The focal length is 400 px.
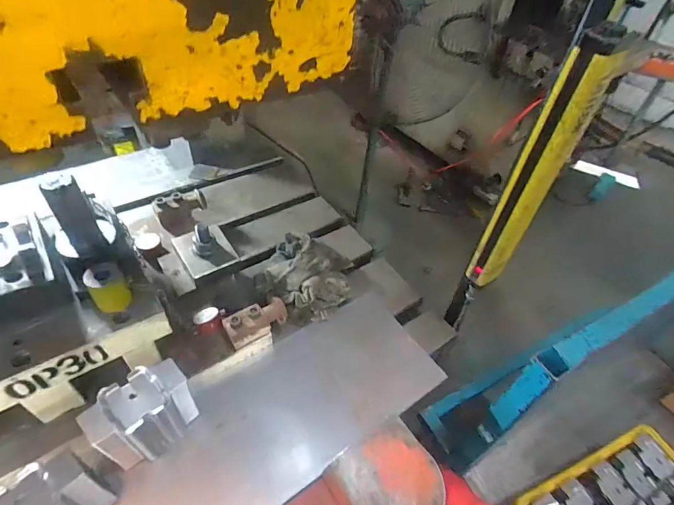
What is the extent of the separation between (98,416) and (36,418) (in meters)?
0.15

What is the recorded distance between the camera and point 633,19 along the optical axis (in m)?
2.11

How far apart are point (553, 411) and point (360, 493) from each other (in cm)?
53.4

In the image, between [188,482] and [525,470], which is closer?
[188,482]

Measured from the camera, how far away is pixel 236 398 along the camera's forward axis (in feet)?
1.87

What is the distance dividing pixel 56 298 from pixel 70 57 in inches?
15.63

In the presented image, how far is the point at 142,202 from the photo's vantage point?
2.537 ft

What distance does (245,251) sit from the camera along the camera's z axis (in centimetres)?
76.8

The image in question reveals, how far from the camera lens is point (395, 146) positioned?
256.1cm

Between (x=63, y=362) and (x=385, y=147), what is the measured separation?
2.31 metres

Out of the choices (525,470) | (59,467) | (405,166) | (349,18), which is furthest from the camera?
(405,166)

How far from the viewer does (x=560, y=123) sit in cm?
40.9

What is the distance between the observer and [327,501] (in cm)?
49.3

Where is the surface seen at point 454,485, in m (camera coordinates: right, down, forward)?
(0.149, 0.293, 0.496)

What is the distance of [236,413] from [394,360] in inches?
9.38

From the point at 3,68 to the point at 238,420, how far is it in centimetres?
49.1

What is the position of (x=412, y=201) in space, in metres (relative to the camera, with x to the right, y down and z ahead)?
(0.465, -0.316, 2.432)

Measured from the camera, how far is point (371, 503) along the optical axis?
1.547 feet

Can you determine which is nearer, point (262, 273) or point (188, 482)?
point (188, 482)

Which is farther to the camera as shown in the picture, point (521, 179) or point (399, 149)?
point (399, 149)

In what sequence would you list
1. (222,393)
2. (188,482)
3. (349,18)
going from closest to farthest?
(349,18)
(188,482)
(222,393)

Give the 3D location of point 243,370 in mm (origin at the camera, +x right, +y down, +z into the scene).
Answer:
(-140, 178, 602)

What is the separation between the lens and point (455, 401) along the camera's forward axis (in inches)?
32.07
